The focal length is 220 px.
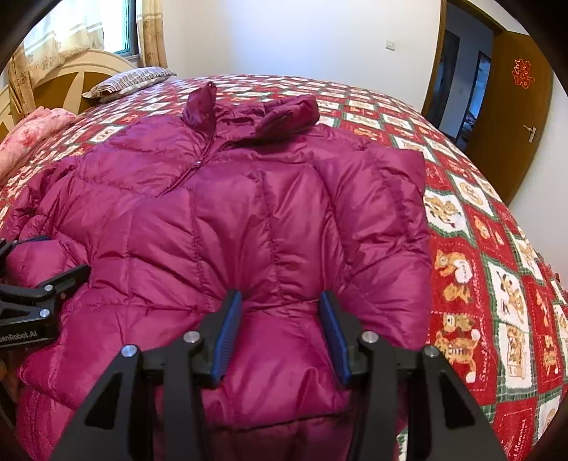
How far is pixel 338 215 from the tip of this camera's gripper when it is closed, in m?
0.065

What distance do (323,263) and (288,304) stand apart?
30mm

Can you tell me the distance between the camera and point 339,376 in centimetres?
6.6

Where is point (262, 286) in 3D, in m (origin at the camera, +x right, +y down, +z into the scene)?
(-0.008, 0.024, 0.118)

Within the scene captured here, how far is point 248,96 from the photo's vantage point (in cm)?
46.5

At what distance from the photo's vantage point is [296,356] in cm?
8.8

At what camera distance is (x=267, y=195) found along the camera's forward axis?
132 mm

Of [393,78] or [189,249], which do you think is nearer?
[189,249]

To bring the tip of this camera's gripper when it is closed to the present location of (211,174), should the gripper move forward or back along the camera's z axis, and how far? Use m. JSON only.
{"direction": "forward", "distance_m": 0.043}

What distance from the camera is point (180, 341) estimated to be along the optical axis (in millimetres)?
69

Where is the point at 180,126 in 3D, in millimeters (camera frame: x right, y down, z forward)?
(-127, -151, 235)

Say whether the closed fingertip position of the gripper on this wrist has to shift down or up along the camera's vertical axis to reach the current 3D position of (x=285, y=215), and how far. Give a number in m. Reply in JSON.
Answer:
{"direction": "up", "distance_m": 0.052}

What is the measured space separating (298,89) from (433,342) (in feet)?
2.541

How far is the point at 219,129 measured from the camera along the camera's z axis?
0.811ft

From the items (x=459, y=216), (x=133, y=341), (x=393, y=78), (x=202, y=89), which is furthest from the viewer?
(x=393, y=78)

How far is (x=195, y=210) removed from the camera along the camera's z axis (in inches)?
4.92

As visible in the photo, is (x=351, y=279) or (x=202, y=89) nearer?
(x=351, y=279)

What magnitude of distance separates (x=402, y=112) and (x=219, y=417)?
79.9 cm

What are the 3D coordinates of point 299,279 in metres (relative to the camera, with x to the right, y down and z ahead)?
(0.012, 0.021, 0.119)

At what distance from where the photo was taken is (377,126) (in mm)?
374

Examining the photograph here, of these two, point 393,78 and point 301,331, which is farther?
point 393,78

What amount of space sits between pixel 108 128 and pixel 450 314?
722 millimetres

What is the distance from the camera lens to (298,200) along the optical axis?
0.131m

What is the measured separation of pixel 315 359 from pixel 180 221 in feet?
0.343

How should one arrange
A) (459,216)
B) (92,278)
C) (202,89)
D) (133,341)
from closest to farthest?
(133,341) → (92,278) → (459,216) → (202,89)

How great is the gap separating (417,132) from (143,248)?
1.895 feet

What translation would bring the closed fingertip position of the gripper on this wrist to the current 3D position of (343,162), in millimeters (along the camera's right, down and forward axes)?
(47, -95, 18)
